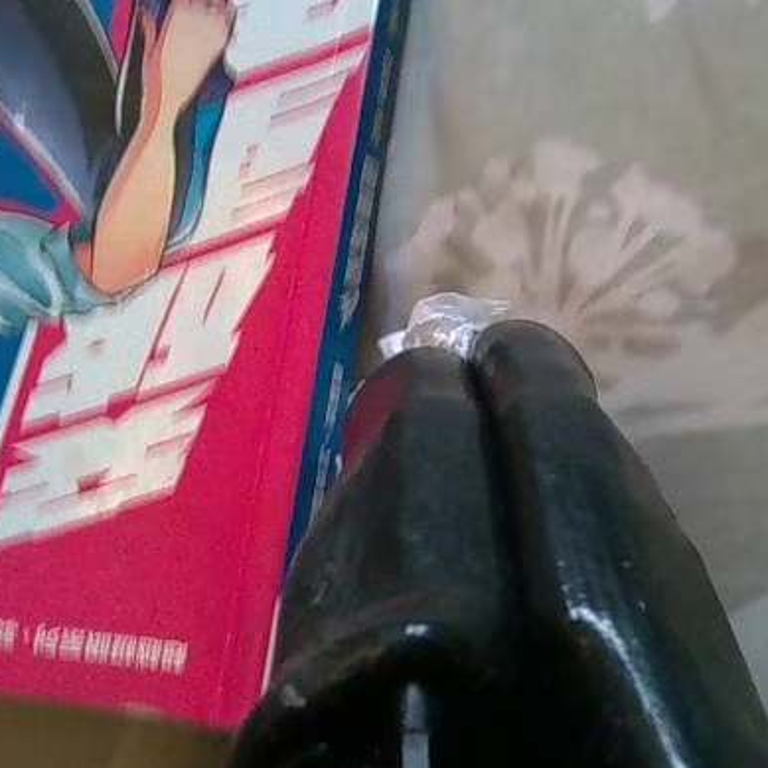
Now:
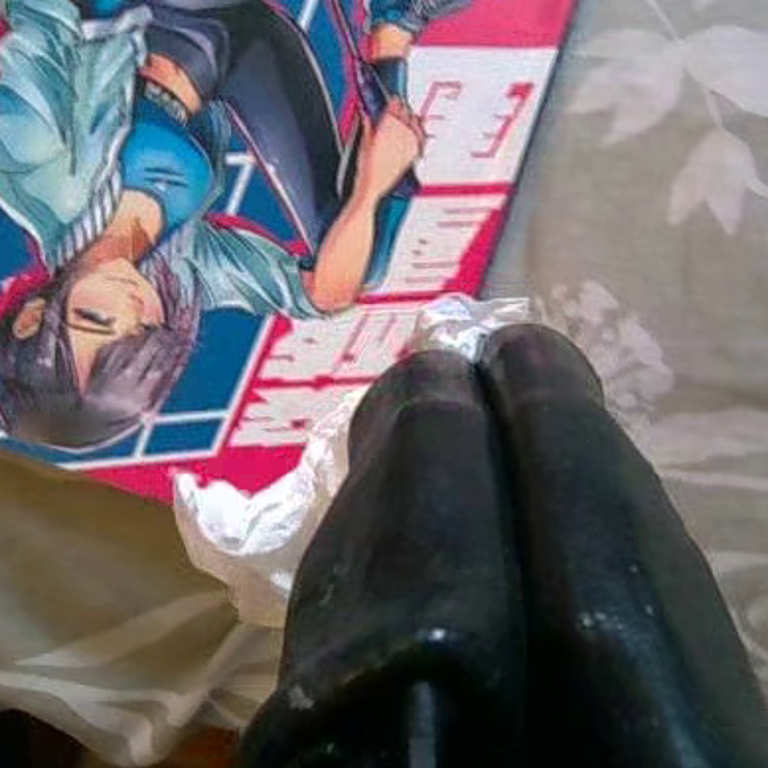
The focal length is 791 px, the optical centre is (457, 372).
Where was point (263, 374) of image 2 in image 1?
[27, 416]
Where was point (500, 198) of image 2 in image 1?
[360, 54]
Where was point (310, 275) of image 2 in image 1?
[89, 248]
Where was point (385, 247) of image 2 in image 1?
[196, 177]
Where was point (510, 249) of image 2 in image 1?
[409, 140]
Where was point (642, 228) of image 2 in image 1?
[609, 40]
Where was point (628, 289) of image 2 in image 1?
[612, 133]
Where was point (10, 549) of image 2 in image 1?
out of view
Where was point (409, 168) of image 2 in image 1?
[217, 61]
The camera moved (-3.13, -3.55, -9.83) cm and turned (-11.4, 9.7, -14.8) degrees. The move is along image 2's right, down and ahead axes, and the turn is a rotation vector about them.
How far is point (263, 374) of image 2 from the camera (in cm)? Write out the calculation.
Match in image 1: (27, 416)
Lens distortion: small
Corrected for the turn = (27, 416) rotated by (11.4, -9.7, 14.8) degrees = (-153, 107)
Parallax in x = -153 − 263 = -416 px
Pixels from centre = -153 − 457 = -610 px
Depth = (focal length × move right − pixels from centre × move ahead) / parallax = (791 × (-3.13) − (-610) × (-9.83)) / (-416) = (-2475.83 − 5996.3) / (-416) = -8472.13 / (-416) = 20.4 cm
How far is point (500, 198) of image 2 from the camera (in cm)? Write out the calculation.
Match in image 1: (360, 54)
Lens distortion: small
Corrected for the turn = (360, 54) rotated by (11.4, -9.7, 14.8) degrees = (322, -195)
Parallax in y = -195 − 198 = -393 px
Pixels from centre = -195 − 372 = -567 px
Depth = (focal length × move down − pixels from centre × move ahead) / parallax = (791 × (-3.55) − (-567) × (-9.83)) / (-393) = (-2808.05 − 5573.61) / (-393) = -8381.66 / (-393) = 21.3 cm
